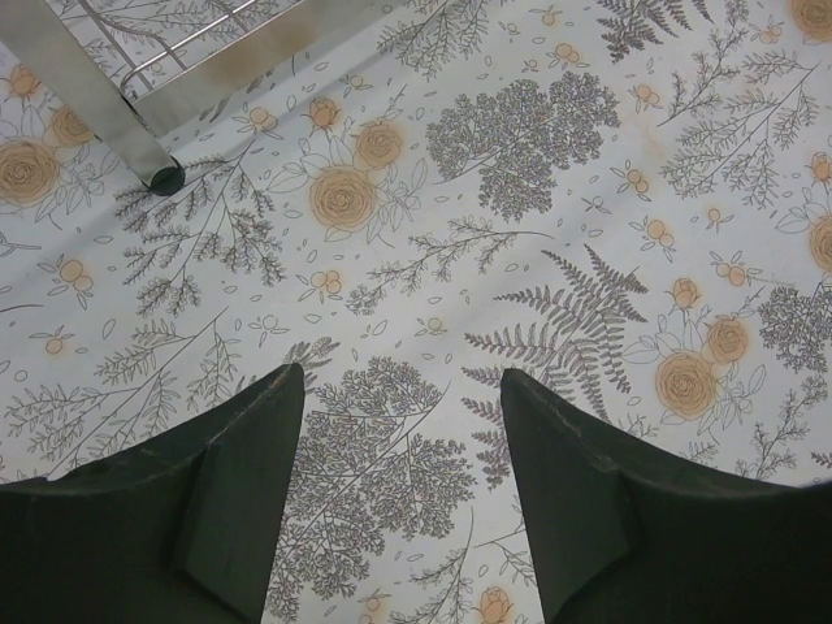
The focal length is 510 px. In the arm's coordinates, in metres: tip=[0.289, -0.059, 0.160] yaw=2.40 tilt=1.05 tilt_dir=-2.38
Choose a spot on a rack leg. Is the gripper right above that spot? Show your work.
Rack leg: at (35, 35)
Spot straight below the gripper: (376, 390)
Offset right in the picture ≈ -0.125 m
Offset up in the picture ≈ 0.117 m
Picture right, in the arm's axes = (cos(yaw), sin(yaw)) = (cos(2.40), sin(2.40)) = (-0.737, 0.675)
Picture up, in the arm's axes = (-sin(yaw), cos(yaw)) = (-0.675, -0.737)
Move = offset right × picture right + offset up × picture up = -0.125 × (-0.737, 0.675) + 0.117 × (-0.675, -0.737) = (0.013, -0.171) m
Target = tip + move = (0.289, -0.059) + (0.013, -0.171) = (0.302, -0.230) m
Length of the move = √(0.013² + (-0.171)²) = 0.171 m
Lined up (within 0.02 m)? 0.171 ≥ 0.02, so no
